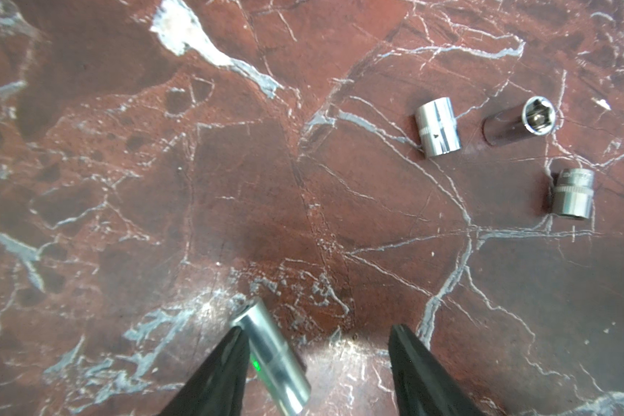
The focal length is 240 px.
- the long socket lateral side: Left
- the long socket depth from viewpoint: 9 cm
